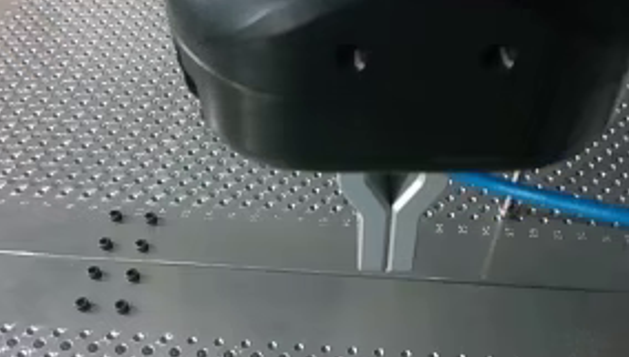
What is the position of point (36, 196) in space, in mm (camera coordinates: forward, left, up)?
(599, 243, -16)

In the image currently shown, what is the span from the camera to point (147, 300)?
1.713ft

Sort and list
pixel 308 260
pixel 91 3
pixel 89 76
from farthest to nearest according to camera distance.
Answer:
pixel 91 3
pixel 89 76
pixel 308 260

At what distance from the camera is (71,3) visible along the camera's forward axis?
0.810 metres

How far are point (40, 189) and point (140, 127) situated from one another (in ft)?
0.362

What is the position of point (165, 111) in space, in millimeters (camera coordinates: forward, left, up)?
(678, 148, 65)

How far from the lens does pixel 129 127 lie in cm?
66.2

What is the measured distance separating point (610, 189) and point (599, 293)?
0.390ft

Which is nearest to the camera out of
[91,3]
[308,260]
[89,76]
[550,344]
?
[550,344]

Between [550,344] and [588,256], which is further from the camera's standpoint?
[588,256]

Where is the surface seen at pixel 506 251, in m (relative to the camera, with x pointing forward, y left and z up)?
(0.554, -0.160, -0.061)

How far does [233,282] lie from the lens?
20.97 inches

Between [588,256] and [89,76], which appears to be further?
[89,76]

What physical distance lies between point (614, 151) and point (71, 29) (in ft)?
1.930

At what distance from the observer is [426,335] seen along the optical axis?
19.61 inches

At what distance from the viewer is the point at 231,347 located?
0.493 meters

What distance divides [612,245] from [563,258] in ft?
0.153

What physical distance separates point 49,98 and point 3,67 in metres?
0.078

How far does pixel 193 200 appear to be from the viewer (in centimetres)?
59.5

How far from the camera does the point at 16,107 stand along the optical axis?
0.682 m

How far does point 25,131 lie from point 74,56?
0.120m

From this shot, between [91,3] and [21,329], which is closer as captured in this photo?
[21,329]

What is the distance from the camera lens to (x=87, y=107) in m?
0.682
